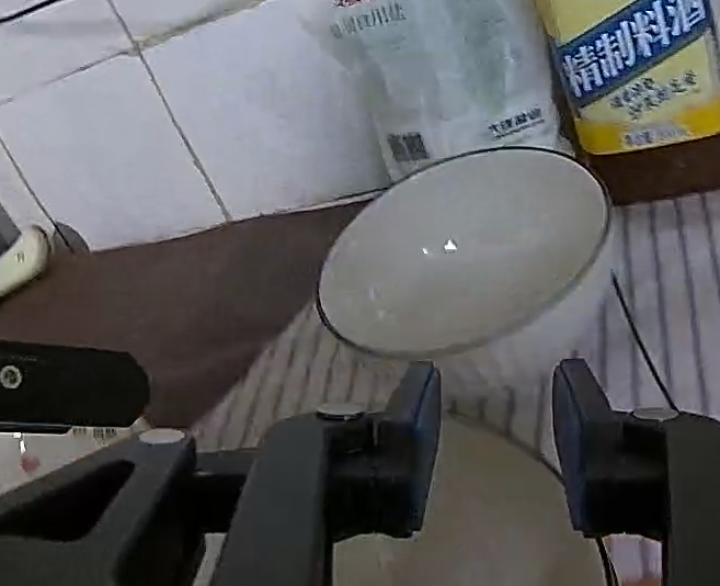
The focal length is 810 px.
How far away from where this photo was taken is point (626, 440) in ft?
0.324

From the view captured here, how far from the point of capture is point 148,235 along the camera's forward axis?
555 millimetres

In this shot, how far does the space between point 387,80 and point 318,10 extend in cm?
6.3

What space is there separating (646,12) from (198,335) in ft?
0.921

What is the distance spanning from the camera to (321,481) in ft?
0.276

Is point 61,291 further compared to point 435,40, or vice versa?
point 61,291

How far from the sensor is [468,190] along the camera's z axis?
0.346 meters

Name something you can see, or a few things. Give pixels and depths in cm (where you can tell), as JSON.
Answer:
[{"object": "salt bag", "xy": [441, 64], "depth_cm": 37.6}, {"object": "pale plate", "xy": [495, 525]}]

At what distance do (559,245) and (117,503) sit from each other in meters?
0.269

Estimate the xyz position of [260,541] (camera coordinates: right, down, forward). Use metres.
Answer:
(-0.010, 0.023, 0.073)

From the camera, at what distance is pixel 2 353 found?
16.9cm

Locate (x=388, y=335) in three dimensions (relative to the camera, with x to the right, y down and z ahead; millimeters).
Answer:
(11, 17, 330)

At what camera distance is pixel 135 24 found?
0.443 metres

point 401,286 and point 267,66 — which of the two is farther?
point 267,66

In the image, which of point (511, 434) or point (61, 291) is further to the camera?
point (61, 291)

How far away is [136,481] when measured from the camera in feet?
0.278

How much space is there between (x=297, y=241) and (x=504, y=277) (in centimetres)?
16.2

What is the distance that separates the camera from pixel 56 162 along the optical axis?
0.530 metres
